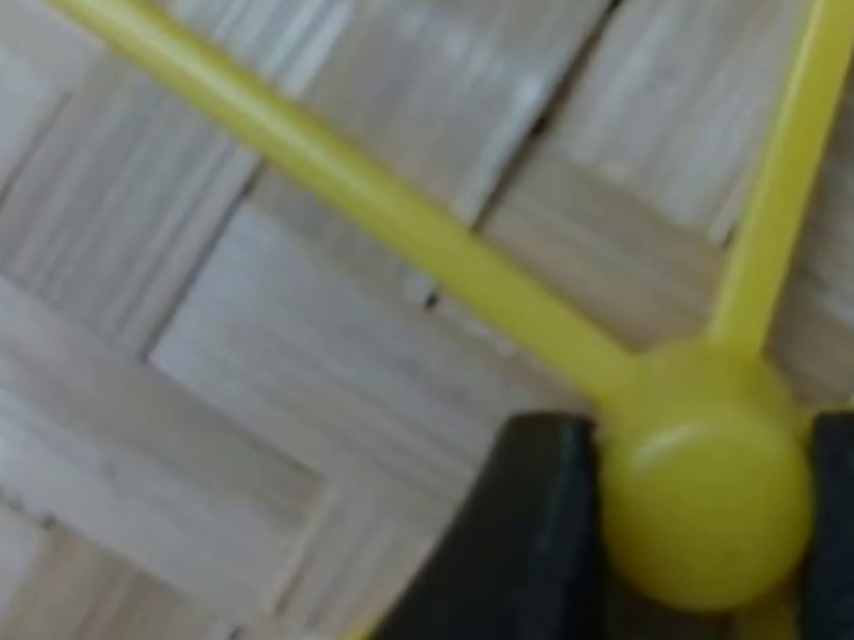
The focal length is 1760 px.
viewer distance to the central hub at x=703, y=425: 11cm
